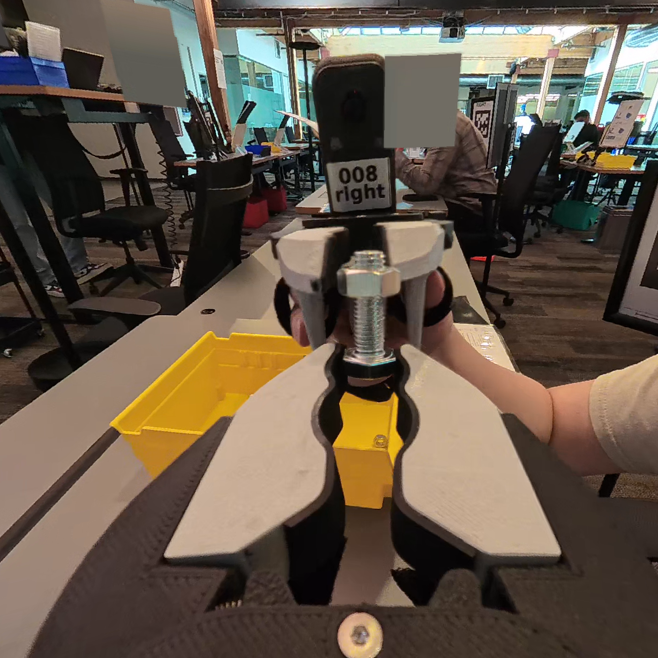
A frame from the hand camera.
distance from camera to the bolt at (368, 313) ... 112 millimeters
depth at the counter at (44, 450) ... 520 millimeters
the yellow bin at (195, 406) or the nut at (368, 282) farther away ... The yellow bin
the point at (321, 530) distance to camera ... 67 millimeters
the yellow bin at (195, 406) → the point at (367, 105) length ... 429 millimeters
